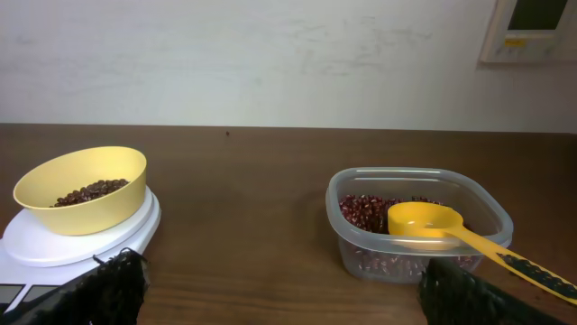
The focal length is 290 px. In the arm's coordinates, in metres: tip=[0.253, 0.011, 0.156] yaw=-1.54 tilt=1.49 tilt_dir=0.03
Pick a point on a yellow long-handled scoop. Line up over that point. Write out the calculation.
Yellow long-handled scoop: pixel (419, 219)
Spot straight below the gripper: below the picture
Offset right in the picture: about 0.125 m
Offset up in the picture: about 0.149 m
Picture right, in the arm's axes = (cos(yaw), sin(yaw)) = (cos(-1.54), sin(-1.54)) = (0.031, -1.000)
Picture up, in the arm's axes = (-sin(yaw), cos(yaw)) = (1.000, 0.031)
Move = offset right * picture right + offset up * picture up = 0.125 * (0.031, -1.000) + 0.149 * (1.000, 0.031) = (0.153, -0.120) m
New position = tip + move = (0.253, 0.011) + (0.153, -0.120) = (0.406, -0.109) m
Distance to move = sqrt(0.153^2 + (-0.120)^2) = 0.194 m
Lined up to begin with (within 0.02 m)? 0.194 >= 0.02, so no
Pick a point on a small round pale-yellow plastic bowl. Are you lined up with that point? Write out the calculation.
Small round pale-yellow plastic bowl: pixel (78, 168)
Spot straight below the gripper: below the picture
Offset right in the picture: about -0.249 m
Offset up in the picture: about 0.231 m
Picture right, in the arm's axes = (cos(yaw), sin(yaw)) = (cos(-1.54), sin(-1.54)) = (0.031, -1.000)
Picture up, in the arm's axes = (-sin(yaw), cos(yaw)) = (1.000, 0.031)
Move = offset right * picture right + offset up * picture up = -0.249 * (0.031, -1.000) + 0.231 * (1.000, 0.031) = (0.223, 0.256) m
New position = tip + move = (0.253, 0.011) + (0.223, 0.256) = (0.476, 0.267) m
Distance to move = sqrt(0.223^2 + 0.256^2) = 0.340 m
Lined up (within 0.02 m)? 0.340 >= 0.02, so no
